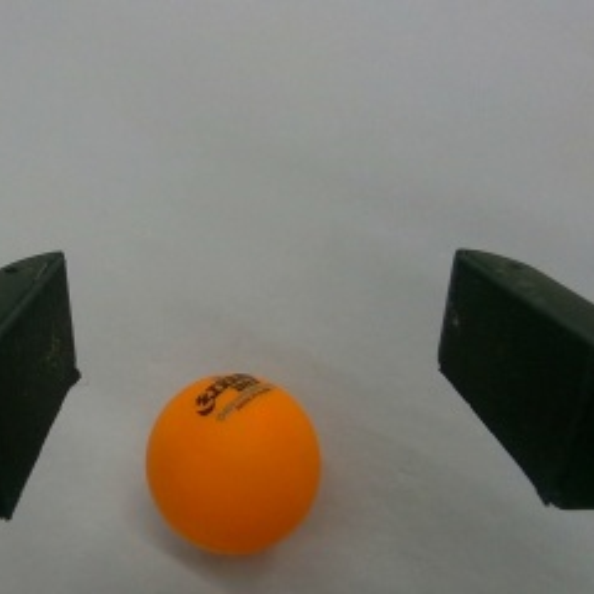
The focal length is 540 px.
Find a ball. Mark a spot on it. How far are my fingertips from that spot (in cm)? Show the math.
Where the fingertips would meet: at (261, 328), depth ≈ 11.2 cm
Ball: at (233, 461), depth ≈ 11.5 cm
Forward = object depth - fingertip depth = 11.5 - 11.2 = 0.3 cm
Right of the fingertips ≈ -0.6 cm
Down from the fingertips ≈ 2.9 cm
Distance = √(forward² + right² + down²) = √(0.3² + (-0.6)² + 2.9²) = 3.0 cm
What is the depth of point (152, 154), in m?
0.202
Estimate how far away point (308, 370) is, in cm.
15.4
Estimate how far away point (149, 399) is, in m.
0.155
